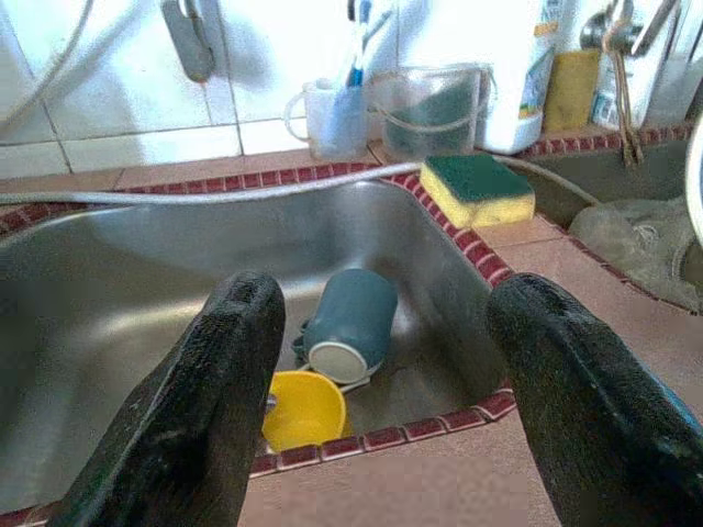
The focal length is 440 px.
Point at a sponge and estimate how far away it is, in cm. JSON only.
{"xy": [477, 186], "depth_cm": 36.9}
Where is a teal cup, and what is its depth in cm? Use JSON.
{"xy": [353, 326], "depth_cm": 40.5}
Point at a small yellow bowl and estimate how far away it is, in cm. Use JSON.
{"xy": [303, 408], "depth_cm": 36.3}
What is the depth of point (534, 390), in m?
0.083
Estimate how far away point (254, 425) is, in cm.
8.2
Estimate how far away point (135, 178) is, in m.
0.475
